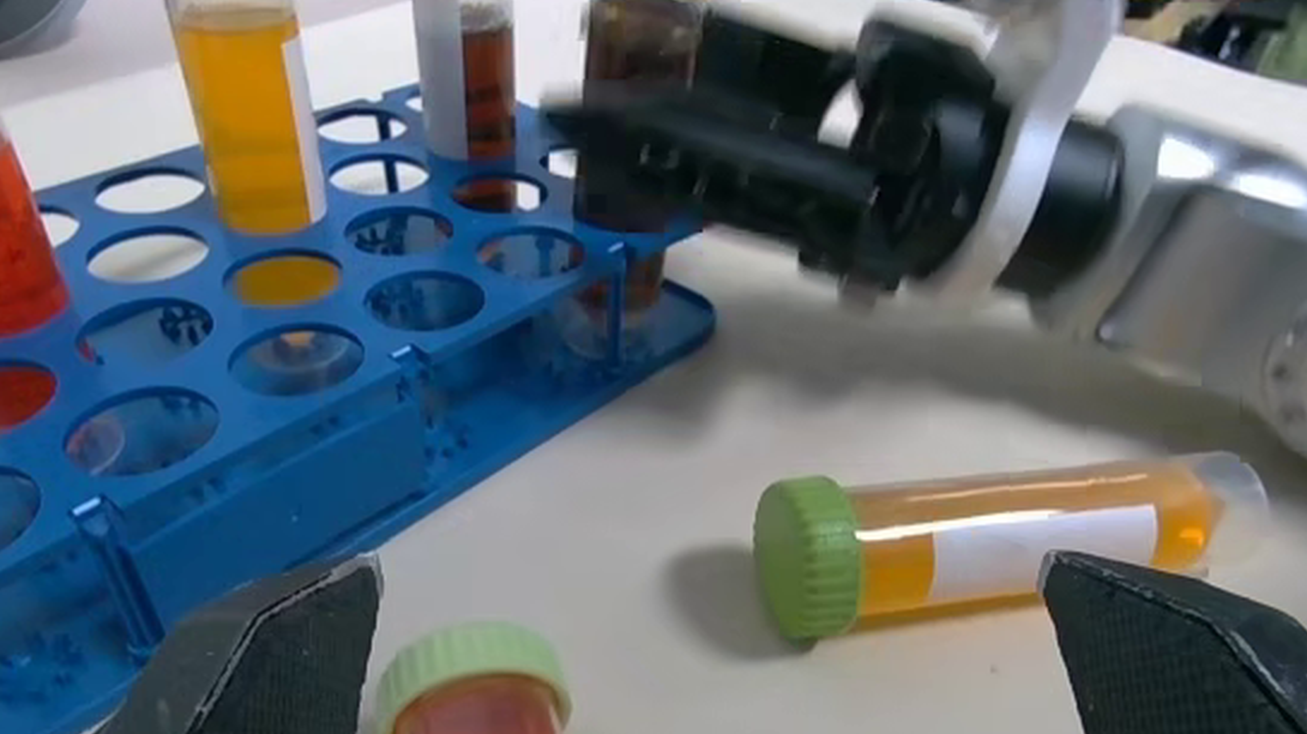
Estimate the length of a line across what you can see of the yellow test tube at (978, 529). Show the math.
Real span ≈ 12.5 cm
Edges: (758, 566), (1259, 483)
Span in pixels = sqrt((1259 - 758)^2 + (566 - 483)^2) = 508 px
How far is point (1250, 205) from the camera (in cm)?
23.1
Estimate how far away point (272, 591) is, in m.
0.083
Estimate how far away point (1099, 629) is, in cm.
9.3
